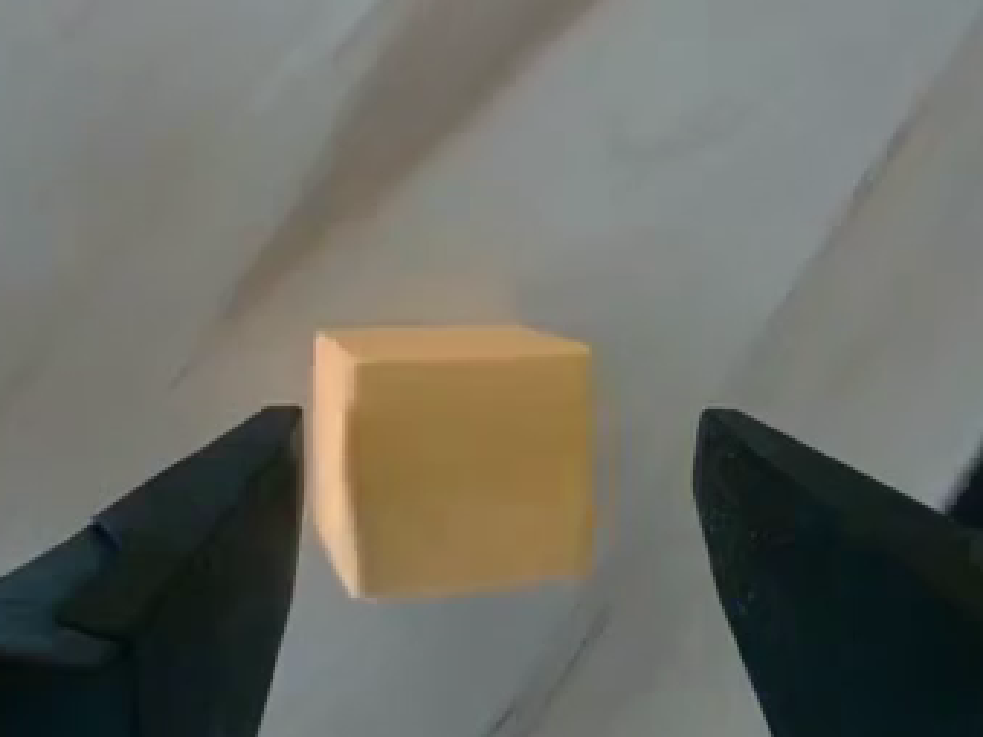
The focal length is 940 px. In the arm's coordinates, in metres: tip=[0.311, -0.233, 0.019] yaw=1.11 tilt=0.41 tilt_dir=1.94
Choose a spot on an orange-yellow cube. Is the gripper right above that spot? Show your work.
Orange-yellow cube: pixel (453, 459)
Spot straight below the gripper: (515, 456)
Offset right in the image: about -0.008 m
Offset up in the image: about 0.000 m
Image right, in the arm's axes = (cos(yaw), sin(yaw)) = (cos(1.11), sin(1.11)) = (0.445, 0.896)
Image up, in the arm's axes = (-sin(yaw), cos(yaw)) = (-0.896, 0.445)
Move = offset right * image right + offset up * image up = -0.008 * (0.445, 0.896) + 0.000 * (-0.896, 0.445) = (-0.004, -0.007) m
Target = tip + move = (0.311, -0.233) + (-0.004, -0.007) = (0.307, -0.240) m
Distance to move = sqrt((-0.004)^2 + (-0.007)^2) = 0.008 m
Lined up (within 0.02 m)? 0.008 < 0.02, so yes
